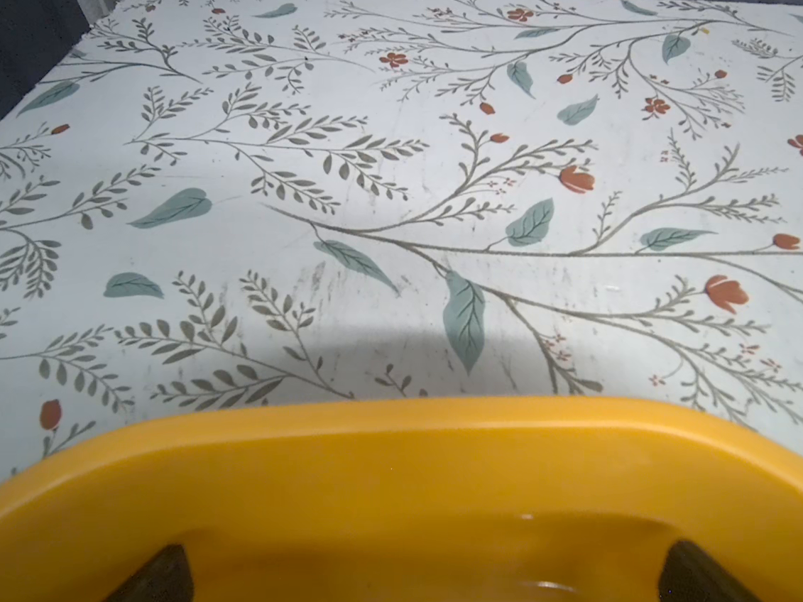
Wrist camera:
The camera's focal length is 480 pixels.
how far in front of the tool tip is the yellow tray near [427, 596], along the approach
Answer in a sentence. The approach depth from the fingertips to the yellow tray near [427, 596] is about 13 mm.
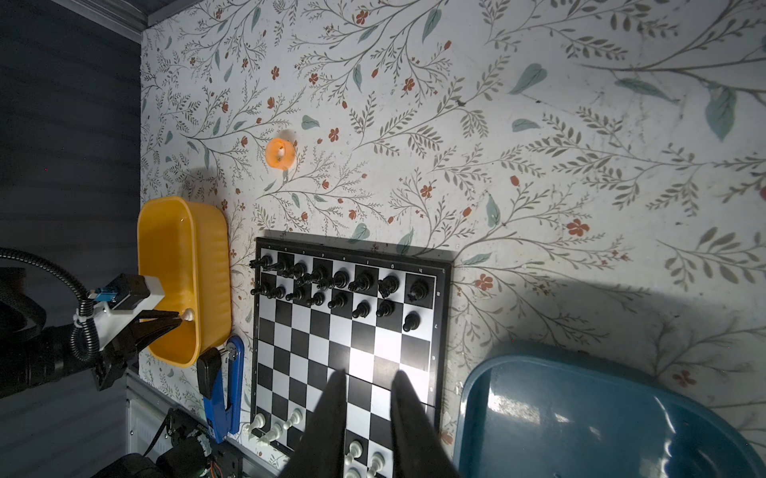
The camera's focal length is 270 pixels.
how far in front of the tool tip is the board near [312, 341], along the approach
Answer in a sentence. The approach depth from the fingertips to the board near [312, 341] is about 193 mm.
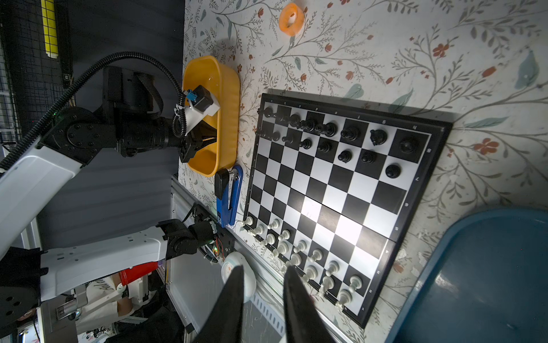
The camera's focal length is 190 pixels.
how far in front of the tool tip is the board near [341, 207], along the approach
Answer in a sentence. The approach depth from the fingertips to the board near [341, 207] is about 168 mm.
